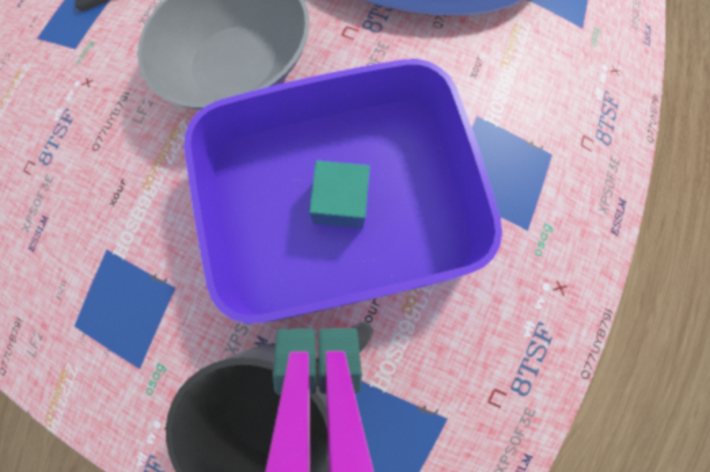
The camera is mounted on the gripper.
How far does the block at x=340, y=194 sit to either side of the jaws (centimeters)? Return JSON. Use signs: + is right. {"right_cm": 1.5}
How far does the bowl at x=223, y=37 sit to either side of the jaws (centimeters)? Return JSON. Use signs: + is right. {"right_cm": -6.8}
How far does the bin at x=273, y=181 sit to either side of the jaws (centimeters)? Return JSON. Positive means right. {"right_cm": -2.6}
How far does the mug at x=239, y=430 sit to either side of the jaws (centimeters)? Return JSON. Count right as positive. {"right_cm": -4.9}
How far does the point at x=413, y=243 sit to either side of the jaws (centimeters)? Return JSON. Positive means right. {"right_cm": 6.2}
